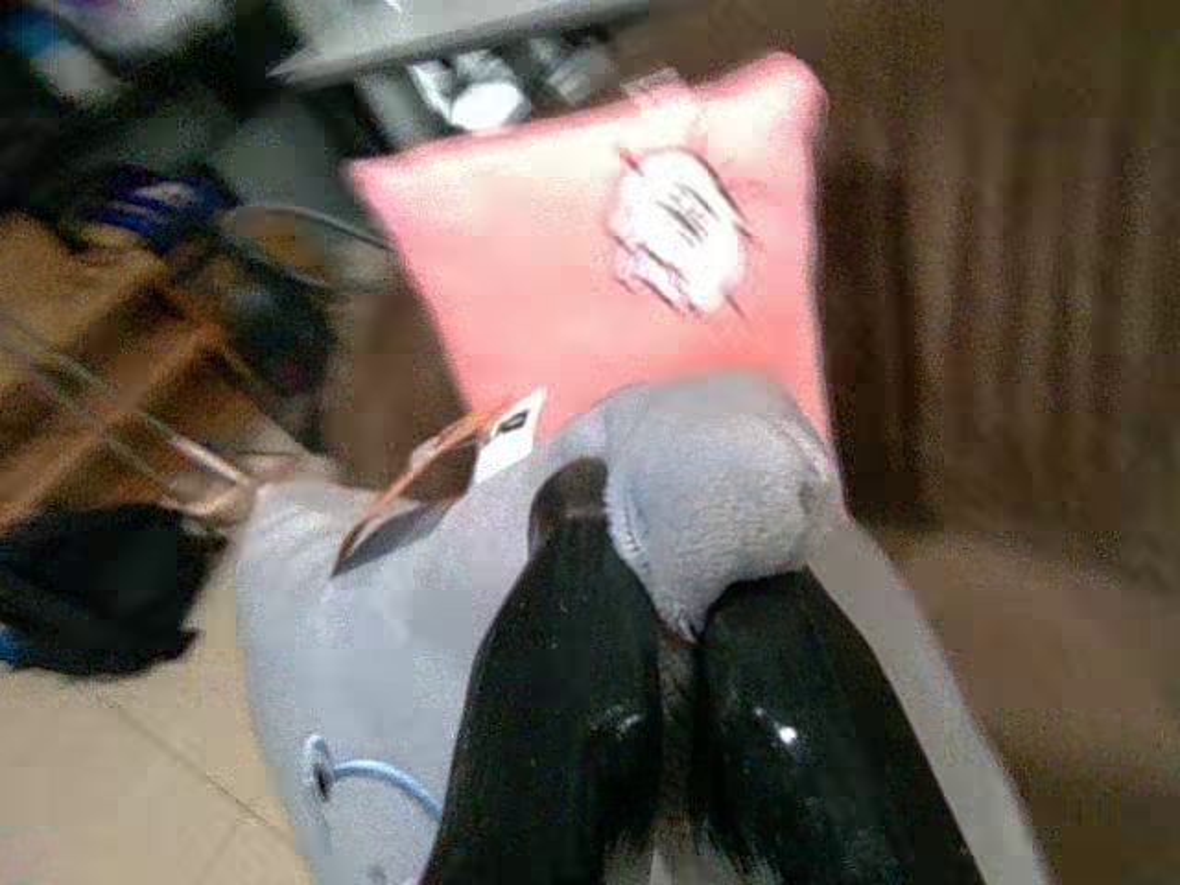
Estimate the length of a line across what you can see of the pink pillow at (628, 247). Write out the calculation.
Actual size ≈ 25.4 cm
Edges: (400, 251), (813, 244)
Size in the image = sqrt((813 - 400)^2 + (251 - 244)^2) = 413 px
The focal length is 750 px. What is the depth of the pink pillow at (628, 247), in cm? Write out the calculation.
Distance = focal length * actual size / size in the image = 750 * 25.4 / 413 = 46.1 cm
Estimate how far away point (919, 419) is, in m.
0.518
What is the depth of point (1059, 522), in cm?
50.2
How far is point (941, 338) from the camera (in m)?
0.485
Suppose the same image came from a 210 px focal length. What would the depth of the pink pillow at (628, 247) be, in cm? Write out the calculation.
Distance = focal length * actual size / size in the image = 210 * 25.4 / 413 = 12.9 cm
